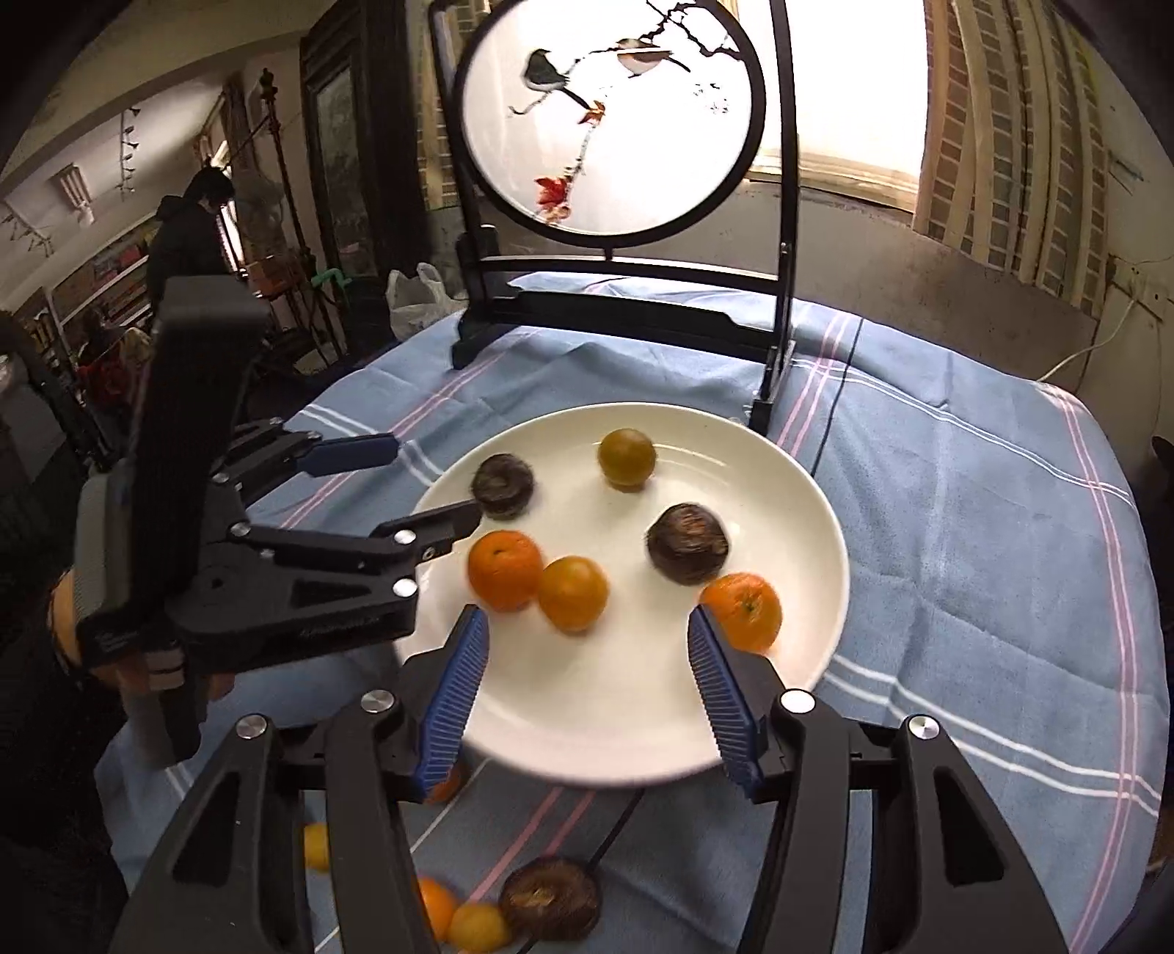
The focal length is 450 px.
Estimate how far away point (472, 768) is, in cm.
18.7
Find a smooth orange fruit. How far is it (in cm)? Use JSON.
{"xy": [503, 568], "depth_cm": 22.9}
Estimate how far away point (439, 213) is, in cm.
133.2
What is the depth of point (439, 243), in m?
1.42
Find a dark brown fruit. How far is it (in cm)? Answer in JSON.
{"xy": [687, 541], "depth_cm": 23.9}
